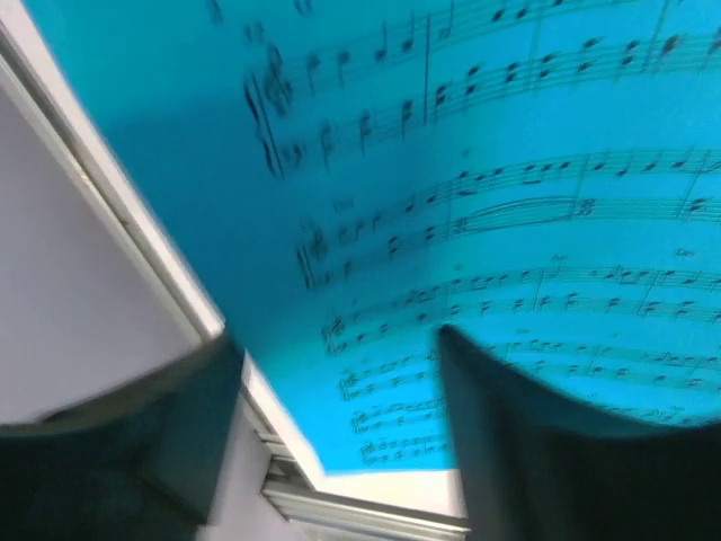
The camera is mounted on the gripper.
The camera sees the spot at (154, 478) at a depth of 0.076 metres.
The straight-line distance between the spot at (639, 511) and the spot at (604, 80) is 0.096 metres.
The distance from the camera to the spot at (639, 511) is 0.046 metres.
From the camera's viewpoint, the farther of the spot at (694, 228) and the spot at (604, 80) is the spot at (694, 228).
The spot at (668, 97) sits 0.103 metres from the camera.
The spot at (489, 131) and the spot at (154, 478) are 0.110 metres apart.
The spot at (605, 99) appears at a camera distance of 0.106 metres.
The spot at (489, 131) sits 0.118 metres from the camera.
